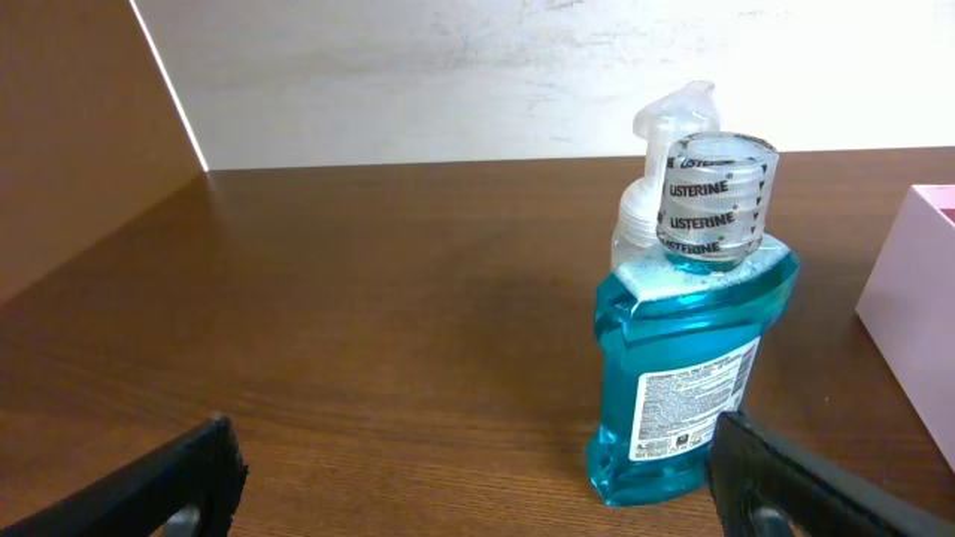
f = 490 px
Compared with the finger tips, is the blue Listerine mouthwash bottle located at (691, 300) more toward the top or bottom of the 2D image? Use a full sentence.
The blue Listerine mouthwash bottle located at (691, 300) is nearer the top of the 2D image than the finger tips.
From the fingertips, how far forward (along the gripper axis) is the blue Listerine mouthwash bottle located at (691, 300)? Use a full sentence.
Projected onto the approach axis, the distance from the fingertips to the blue Listerine mouthwash bottle located at (691, 300) comes to 0.069 metres.
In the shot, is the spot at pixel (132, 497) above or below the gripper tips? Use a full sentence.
The spot at pixel (132, 497) appears below the gripper tips in the shot.
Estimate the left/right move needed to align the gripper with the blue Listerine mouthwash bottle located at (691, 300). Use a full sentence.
The arm's lateral step to align the jaws with the blue Listerine mouthwash bottle located at (691, 300) is 0.071 metres to the right.
